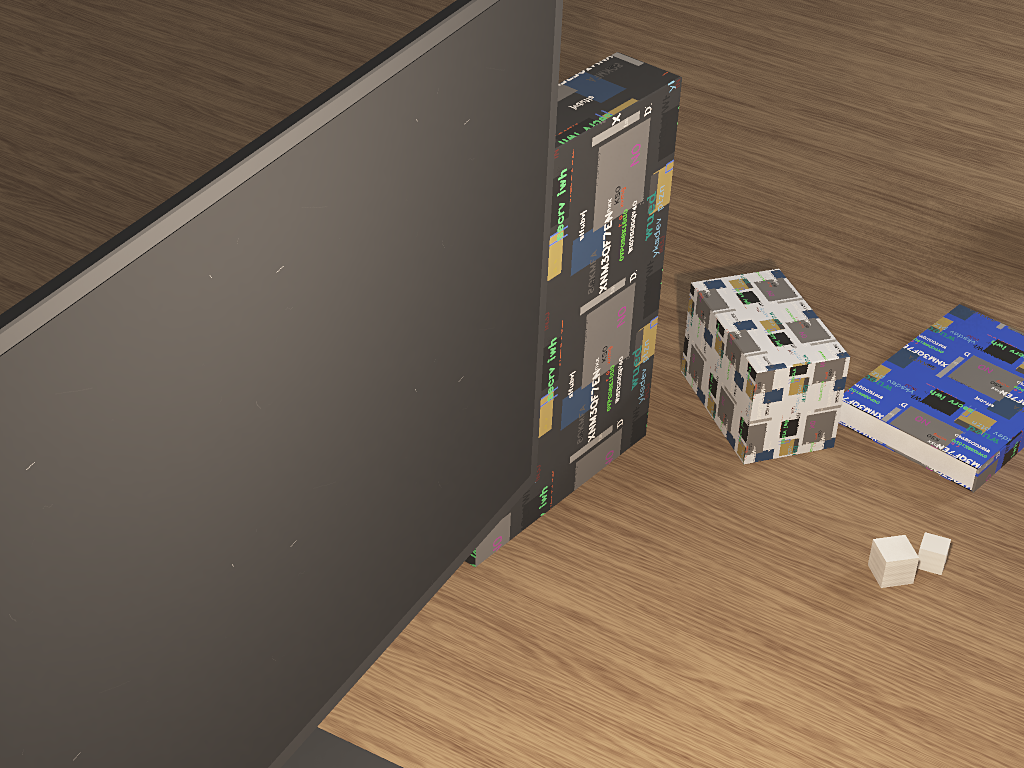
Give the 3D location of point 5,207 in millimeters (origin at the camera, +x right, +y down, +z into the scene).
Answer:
(-431, -150, 1535)

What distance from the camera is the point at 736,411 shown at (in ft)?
4.221

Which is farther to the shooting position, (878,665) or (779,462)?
(779,462)

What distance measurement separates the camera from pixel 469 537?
3.475 ft

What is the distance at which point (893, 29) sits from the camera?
1877 mm

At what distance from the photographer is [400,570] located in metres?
0.986

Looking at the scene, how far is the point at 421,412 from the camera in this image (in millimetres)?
944

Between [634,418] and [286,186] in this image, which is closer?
[286,186]

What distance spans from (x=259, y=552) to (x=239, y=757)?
0.387 ft

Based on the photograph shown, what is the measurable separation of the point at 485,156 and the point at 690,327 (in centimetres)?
46.2

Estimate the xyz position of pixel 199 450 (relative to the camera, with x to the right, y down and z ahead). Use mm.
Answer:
(-132, 28, 761)

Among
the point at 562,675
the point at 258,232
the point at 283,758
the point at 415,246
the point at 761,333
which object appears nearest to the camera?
the point at 258,232

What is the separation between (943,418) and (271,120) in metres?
0.703

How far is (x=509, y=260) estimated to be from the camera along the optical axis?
0.981 metres

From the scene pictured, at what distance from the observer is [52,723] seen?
729 mm

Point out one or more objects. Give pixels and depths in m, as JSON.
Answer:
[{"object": "cube", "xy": [933, 553], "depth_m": 1.196}, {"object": "box", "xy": [763, 365], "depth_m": 1.247}]

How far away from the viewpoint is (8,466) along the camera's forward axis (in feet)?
2.128

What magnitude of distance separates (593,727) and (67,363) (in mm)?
520
